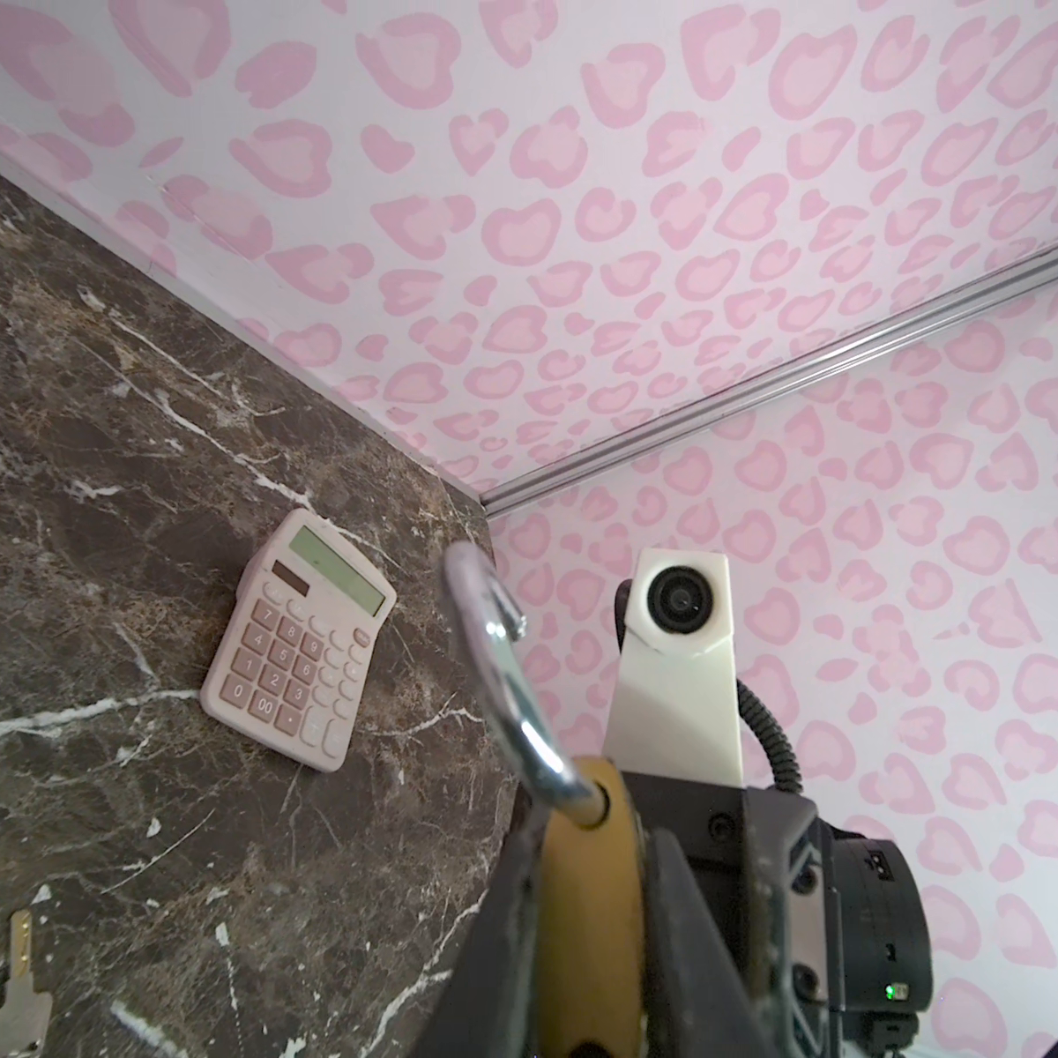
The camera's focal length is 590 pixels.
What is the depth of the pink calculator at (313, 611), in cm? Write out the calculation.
Real size ~ 14.9 cm
Edges: (264, 744), (342, 535)
Size in the image = sqrt((342 - 264)**2 + (744 - 535)**2) = 223 px
Depth = focal length * real size / size in the image = 590 * 14.9 / 223 = 39.4 cm
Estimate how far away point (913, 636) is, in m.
0.746
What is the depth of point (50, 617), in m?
0.294
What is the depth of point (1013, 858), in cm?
66.6
